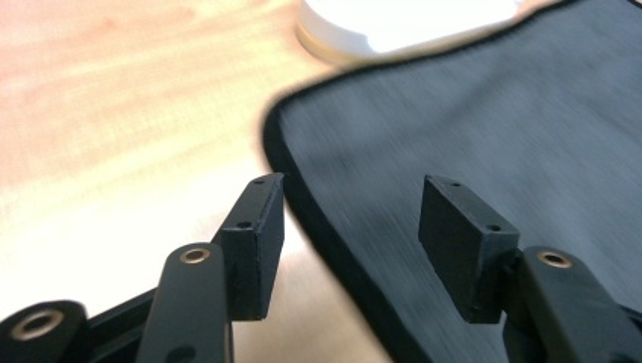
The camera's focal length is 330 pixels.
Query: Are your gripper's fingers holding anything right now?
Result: No, there is nothing between your gripper's fingers.
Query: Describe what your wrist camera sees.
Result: A dark blue-grey cloth with a black border lies on a light wooden surface, with one rounded corner in view. Part of a round white object is visible near the top edge. The two black gripper fingers are in the foreground, open and empty.
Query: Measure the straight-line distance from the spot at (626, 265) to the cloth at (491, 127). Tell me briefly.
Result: Around 86 millimeters.
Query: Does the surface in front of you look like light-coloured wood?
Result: Yes, the surface has a pale wood-grain look.
